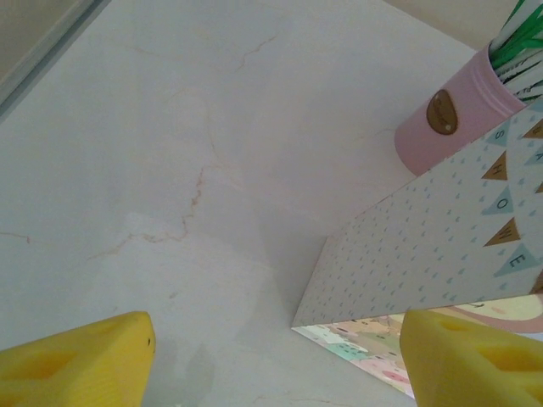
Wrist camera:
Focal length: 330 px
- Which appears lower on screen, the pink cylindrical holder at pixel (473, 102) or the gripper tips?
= the gripper tips
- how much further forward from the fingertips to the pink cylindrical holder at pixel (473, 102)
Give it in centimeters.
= 29.4
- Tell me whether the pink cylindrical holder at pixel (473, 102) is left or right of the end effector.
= right
